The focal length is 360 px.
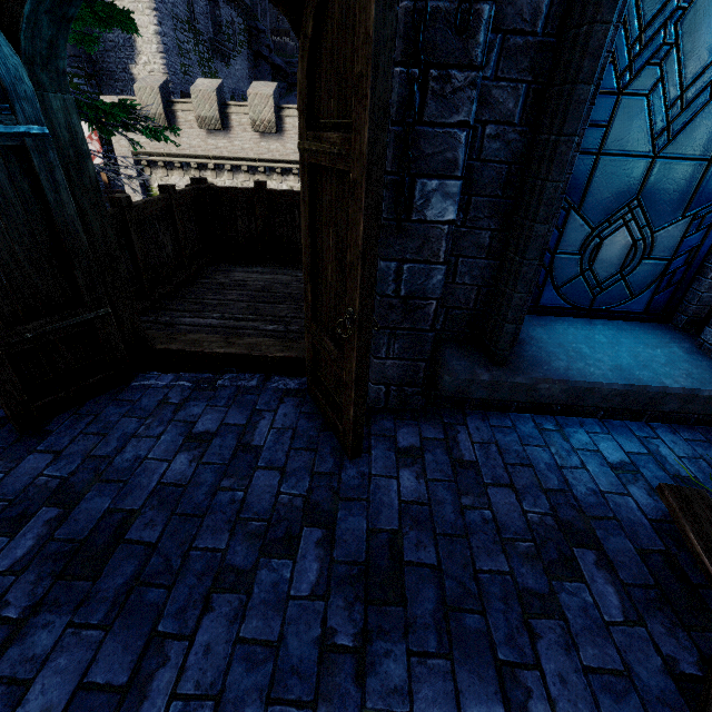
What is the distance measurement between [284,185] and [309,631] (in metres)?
23.6

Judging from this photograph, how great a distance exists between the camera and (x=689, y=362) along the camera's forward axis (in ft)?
8.21

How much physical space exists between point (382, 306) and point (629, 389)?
1691 millimetres

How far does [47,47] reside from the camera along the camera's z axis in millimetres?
2121

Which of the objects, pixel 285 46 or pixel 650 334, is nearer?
pixel 650 334

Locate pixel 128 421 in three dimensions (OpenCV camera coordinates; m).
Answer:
(-1.70, 0.49, 2.66)

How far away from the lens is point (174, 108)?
19391mm

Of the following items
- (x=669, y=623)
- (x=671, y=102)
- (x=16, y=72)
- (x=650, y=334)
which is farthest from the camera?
(x=650, y=334)

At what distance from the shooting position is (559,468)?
2.46m

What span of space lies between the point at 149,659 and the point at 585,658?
1867 millimetres

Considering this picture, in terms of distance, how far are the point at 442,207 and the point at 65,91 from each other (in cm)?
256

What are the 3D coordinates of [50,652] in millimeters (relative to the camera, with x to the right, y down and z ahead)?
(-1277, 1239, 1488)

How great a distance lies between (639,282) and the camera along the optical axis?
272cm

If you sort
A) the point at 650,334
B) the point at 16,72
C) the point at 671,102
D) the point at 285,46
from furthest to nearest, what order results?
the point at 285,46 → the point at 650,334 → the point at 671,102 → the point at 16,72

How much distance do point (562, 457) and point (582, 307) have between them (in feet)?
3.95

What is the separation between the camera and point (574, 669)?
4.99 feet

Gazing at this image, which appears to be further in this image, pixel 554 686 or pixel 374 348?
pixel 374 348

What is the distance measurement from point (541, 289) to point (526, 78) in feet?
4.76

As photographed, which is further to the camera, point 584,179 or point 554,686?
point 584,179

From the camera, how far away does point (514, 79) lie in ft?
5.93

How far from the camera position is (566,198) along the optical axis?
8.01 feet

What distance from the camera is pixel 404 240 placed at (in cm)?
219

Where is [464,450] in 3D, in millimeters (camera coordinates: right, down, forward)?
(781, 677, 2564)
